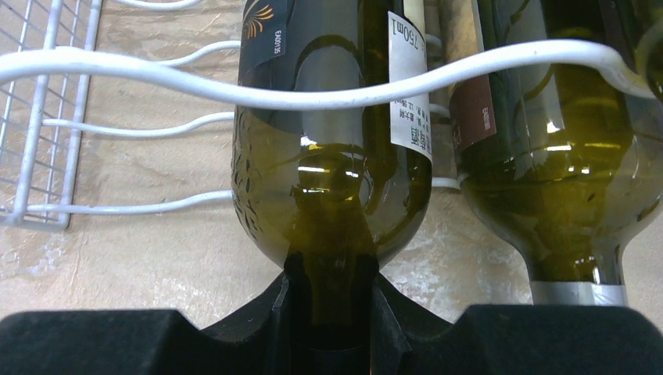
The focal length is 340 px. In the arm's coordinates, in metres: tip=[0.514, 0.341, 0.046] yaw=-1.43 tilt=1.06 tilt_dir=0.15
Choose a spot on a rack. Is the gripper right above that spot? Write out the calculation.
Rack: pixel (51, 60)
Spot straight below the gripper: (332, 275)
Gap right in the picture ~ -0.049 m
Gap up in the picture ~ 0.028 m
Picture right, in the arm's axes = (cos(yaw), sin(yaw)) = (cos(-1.43), sin(-1.43)) = (0.140, -0.990)
Picture up, in the arm's axes = (-sin(yaw), cos(yaw)) = (0.990, 0.140)
Move = gap right * picture right + gap up * picture up = -0.049 * (0.140, -0.990) + 0.028 * (0.990, 0.140) = (0.021, 0.052) m
New position = tip + move = (0.514, 0.341) + (0.021, 0.052) = (0.535, 0.393) m
Length of the move = sqrt(0.021**2 + 0.052**2) = 0.056 m
Lined up (within 0.02 m)? 0.056 >= 0.02, so no
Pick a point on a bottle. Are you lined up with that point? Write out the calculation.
Bottle: pixel (558, 137)
Spot straight below the gripper: (332, 275)
Gap right in the picture ~ 0.076 m
Gap up in the picture ~ 0.040 m
Picture right, in the arm's axes = (cos(yaw), sin(yaw)) = (cos(-1.43), sin(-1.43)) = (0.140, -0.990)
Picture up, in the arm's axes = (-sin(yaw), cos(yaw)) = (0.990, 0.140)
Move = gap right * picture right + gap up * picture up = 0.076 * (0.140, -0.990) + 0.040 * (0.990, 0.140) = (0.050, -0.070) m
New position = tip + move = (0.514, 0.341) + (0.050, -0.070) = (0.564, 0.271) m
Length of the move = sqrt(0.050**2 + (-0.070)**2) = 0.086 m
Lined up (within 0.02 m)? 0.086 >= 0.02, so no
